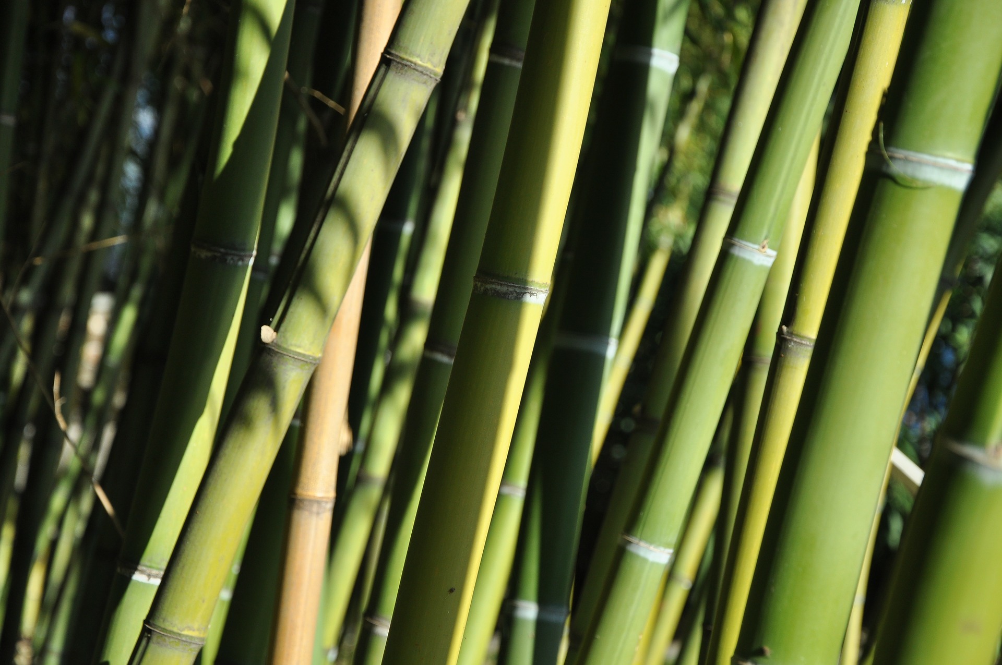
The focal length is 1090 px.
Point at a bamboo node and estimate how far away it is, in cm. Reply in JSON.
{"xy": [926, 168], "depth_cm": 72.5}
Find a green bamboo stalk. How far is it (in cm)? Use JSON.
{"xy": [389, 402], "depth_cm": 132.2}
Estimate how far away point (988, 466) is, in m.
0.683
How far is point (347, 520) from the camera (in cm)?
130.4
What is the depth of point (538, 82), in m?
0.801
